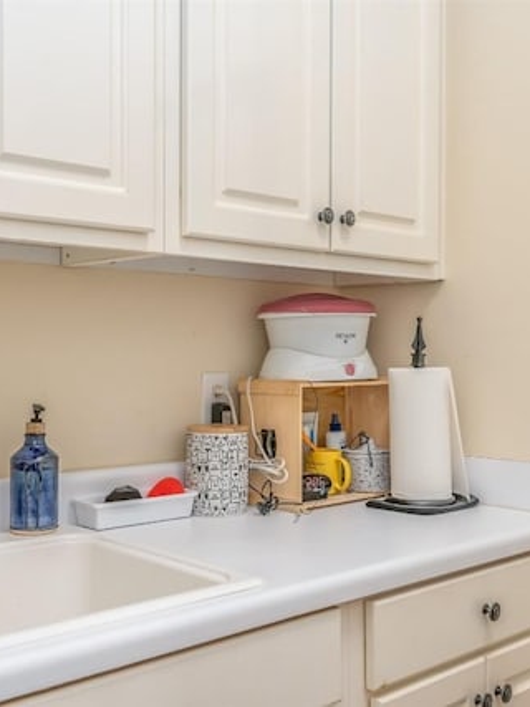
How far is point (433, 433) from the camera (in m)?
1.826
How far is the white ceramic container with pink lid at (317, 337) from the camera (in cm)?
188.9
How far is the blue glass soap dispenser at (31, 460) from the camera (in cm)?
151.4
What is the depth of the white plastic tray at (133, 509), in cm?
162.5
